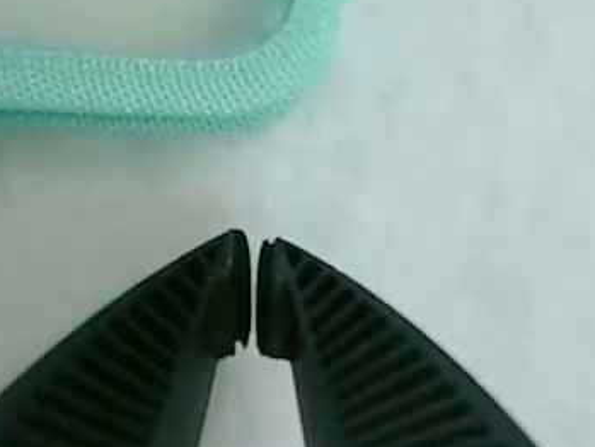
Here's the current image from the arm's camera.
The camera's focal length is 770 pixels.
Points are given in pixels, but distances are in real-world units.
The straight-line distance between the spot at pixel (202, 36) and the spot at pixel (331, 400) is 0.091 m.
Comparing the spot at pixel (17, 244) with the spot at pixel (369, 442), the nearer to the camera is the spot at pixel (369, 442).
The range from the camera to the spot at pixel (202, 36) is 0.162 m.
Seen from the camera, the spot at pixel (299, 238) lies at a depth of 0.167 m.
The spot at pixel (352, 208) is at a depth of 0.170 m.
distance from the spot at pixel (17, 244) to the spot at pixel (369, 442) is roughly 0.098 m
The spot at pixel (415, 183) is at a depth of 0.170 m.
